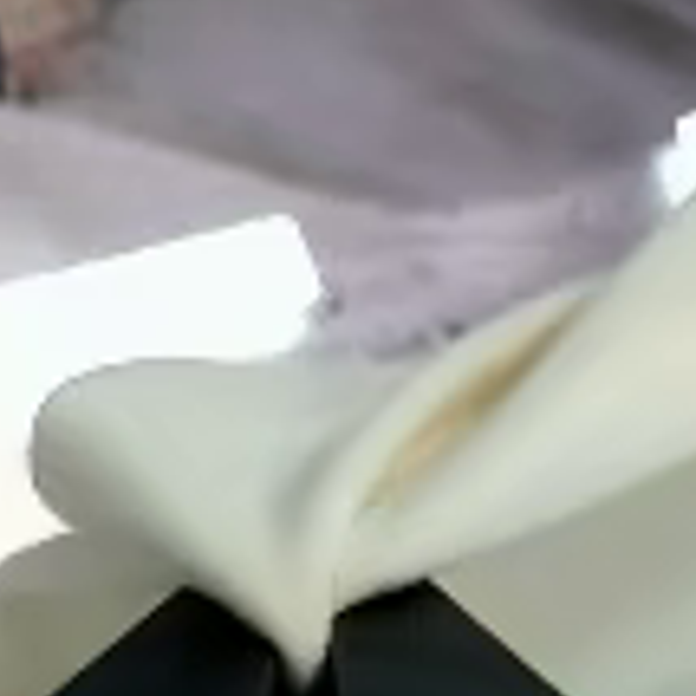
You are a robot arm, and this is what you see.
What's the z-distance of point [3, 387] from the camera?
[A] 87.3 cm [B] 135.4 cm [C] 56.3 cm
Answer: C
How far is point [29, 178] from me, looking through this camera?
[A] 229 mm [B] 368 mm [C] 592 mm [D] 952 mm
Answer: C
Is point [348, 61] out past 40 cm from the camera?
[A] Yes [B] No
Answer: A
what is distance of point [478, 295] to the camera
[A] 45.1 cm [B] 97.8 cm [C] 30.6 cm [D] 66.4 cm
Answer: D
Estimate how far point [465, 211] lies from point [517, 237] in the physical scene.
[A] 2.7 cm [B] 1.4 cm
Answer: A
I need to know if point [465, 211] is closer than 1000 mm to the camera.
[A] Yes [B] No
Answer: A
